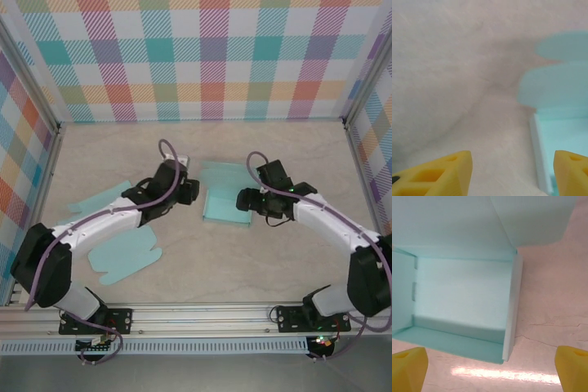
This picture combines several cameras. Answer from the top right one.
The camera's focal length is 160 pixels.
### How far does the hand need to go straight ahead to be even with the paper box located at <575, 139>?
Around 137 millimetres to go.

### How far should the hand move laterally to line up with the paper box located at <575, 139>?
My estimate is 103 millimetres right.

